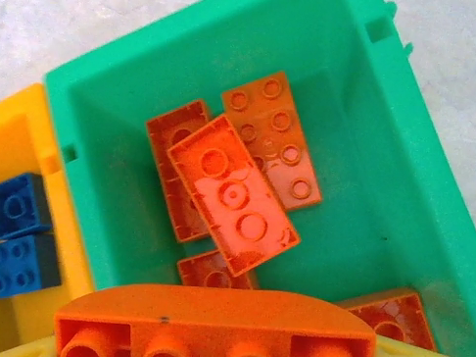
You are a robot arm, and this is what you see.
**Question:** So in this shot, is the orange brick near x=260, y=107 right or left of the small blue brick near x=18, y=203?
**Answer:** Right.

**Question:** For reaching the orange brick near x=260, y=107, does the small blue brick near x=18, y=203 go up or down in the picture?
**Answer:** Up.

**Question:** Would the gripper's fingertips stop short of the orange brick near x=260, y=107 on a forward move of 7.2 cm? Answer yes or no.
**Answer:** Yes.

